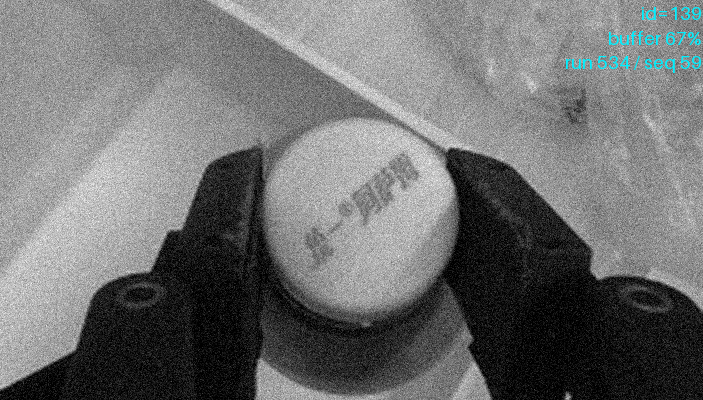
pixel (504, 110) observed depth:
11in
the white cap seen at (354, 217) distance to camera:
4in
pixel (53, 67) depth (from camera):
9in
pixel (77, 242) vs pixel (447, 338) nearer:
Pixel (447, 338)
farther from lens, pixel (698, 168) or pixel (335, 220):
Pixel (698, 168)
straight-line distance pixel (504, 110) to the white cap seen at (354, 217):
8in
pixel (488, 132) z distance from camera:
11in
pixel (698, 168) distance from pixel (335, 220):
7in
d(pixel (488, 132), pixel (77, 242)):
7in
